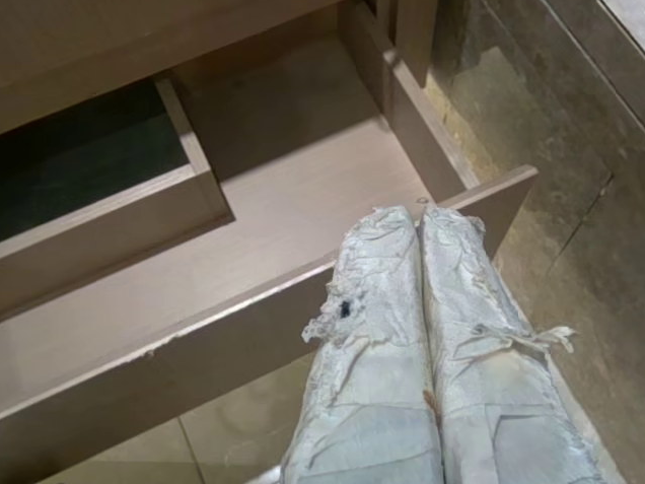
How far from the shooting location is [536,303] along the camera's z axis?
932 mm

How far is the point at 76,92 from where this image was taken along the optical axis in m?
0.698

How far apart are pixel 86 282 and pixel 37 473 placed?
8.73 inches

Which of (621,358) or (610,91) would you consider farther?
(621,358)

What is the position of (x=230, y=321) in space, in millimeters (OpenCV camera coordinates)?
(-84, 74, 610)

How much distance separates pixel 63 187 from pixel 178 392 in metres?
0.325

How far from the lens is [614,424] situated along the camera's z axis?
845mm

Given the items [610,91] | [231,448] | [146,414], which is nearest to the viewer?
[610,91]

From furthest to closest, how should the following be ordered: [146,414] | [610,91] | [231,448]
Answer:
[231,448]
[146,414]
[610,91]

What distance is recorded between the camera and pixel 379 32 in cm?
78.9

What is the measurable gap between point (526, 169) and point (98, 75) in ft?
1.452

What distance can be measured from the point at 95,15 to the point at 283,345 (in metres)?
0.376

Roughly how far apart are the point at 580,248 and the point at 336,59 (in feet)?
1.355

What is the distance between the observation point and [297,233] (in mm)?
808

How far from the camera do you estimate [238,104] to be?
2.902 ft

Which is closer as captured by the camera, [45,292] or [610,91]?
[610,91]

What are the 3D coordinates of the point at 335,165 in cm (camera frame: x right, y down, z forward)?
(1.7, -9.6, 84.0)

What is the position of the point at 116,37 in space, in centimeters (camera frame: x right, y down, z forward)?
(-20.1, -20.0, 65.8)

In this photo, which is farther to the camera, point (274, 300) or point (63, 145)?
point (63, 145)

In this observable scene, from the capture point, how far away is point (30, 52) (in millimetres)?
629

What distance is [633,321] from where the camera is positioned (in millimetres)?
684

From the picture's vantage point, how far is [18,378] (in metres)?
0.755

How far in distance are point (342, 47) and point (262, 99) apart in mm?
136
